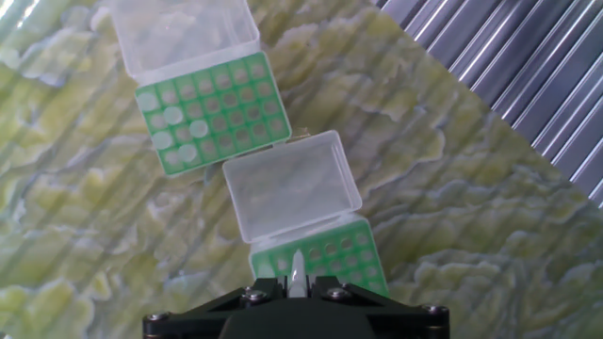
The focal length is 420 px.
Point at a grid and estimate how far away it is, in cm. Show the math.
Position in the image: (212, 109)
Opposite edges: (151, 133), (278, 93)
Span in the image = sqrt((278 - 151)^2 + (133 - 93)^2) = 133 px
Physical span ≈ 12.0 cm
Distance from the camera = focal length * physical span / span in the image = 420 * 12.0 / 133 = 37.9 cm
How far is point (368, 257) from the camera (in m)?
0.424
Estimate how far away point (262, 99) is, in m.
0.394
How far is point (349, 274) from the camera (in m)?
0.424
